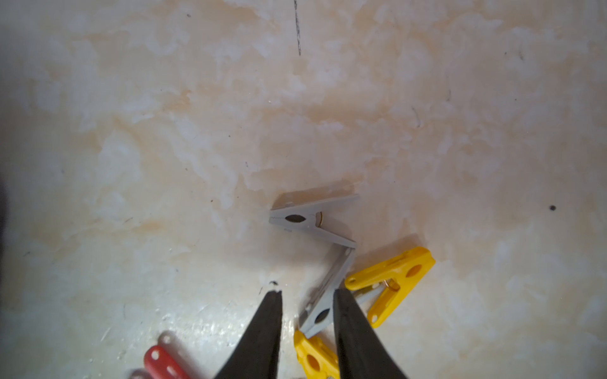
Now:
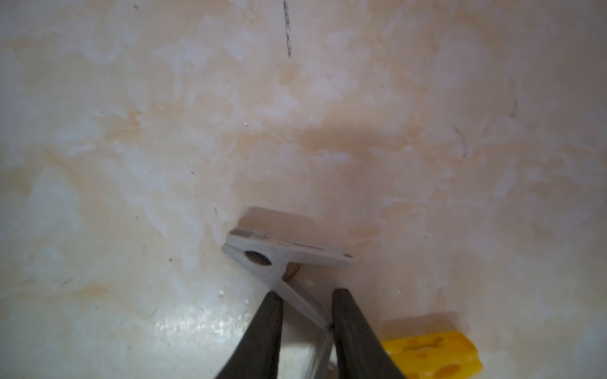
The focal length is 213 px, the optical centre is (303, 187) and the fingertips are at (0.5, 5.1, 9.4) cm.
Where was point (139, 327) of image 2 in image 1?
[185, 254]
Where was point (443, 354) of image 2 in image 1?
[410, 260]
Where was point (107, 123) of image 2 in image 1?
[164, 98]
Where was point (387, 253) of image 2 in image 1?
[369, 193]
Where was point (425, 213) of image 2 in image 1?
[393, 165]
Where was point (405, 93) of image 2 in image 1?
[378, 83]
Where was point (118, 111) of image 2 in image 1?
[173, 89]
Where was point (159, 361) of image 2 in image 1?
[201, 280]
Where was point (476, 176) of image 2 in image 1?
[426, 139]
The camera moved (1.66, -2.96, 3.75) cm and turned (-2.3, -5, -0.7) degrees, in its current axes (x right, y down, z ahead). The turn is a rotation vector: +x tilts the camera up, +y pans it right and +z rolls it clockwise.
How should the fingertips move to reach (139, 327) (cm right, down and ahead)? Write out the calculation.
In image 1: (185, 254)
Lens distortion: small
Without the rotation = (185, 254) rotated by (2.3, 5, 0.7) degrees = (209, 241)
Shift in y = 241 - 327 = -86 px
Pixels from centre = 241 - 187 = 54 px
Depth = (focal length * move down - pixels from centre * move ahead) / shift = (213 * (-2.96) - 54 * 3.75) / (-86) = (-630.48 - 202.5) / (-86) = -832.98 / (-86) = 9.7 cm
Right of the camera ≈ -7.5 cm
Down from the camera ≈ 5.9 cm
Offset = (right, down, depth) - fingertips = (-7.5, 5.9, 9.7) - (0.5, 5.1, 9.4) = (-8.0, 0.8, 0.3) cm
Between the fingers? no
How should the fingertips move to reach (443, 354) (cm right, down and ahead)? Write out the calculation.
In image 1: (410, 260)
Lens distortion: small
Without the rotation = (410, 260) rotated by (2.3, 5, 0.7) degrees = (432, 255)
Shift in y = 255 - 354 = -99 px
Pixels from centre = 255 - 187 = 68 px
Depth = (focal length * move down - pixels from centre * move ahead) / shift = (213 * (-2.96) - 68 * 3.75) / (-99) = (-630.48 - 255) / (-99) = -885.48 / (-99) = 8.9 cm
Right of the camera ≈ 5.9 cm
Down from the camera ≈ 6.6 cm
Offset = (right, down, depth) - fingertips = (5.9, 6.6, 8.9) - (0.5, 5.1, 9.4) = (5.4, 1.5, -0.5) cm
Between the fingers? no
